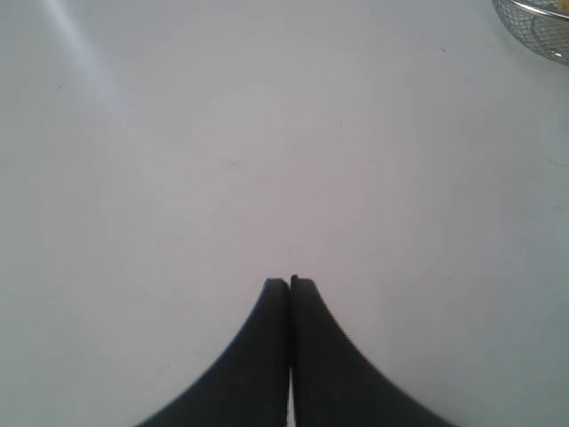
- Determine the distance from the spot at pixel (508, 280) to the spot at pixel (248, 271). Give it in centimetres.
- 14.0cm
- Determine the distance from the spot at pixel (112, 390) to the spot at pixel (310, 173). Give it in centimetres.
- 17.4cm
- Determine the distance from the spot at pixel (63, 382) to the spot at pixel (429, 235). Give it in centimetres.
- 21.4cm
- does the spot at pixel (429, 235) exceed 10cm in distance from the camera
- Yes
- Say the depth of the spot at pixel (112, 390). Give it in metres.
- 0.223m
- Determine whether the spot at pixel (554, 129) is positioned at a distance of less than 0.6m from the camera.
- Yes
